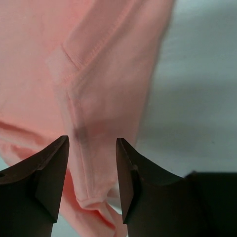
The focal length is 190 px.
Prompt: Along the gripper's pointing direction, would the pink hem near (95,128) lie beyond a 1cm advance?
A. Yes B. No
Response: A. Yes

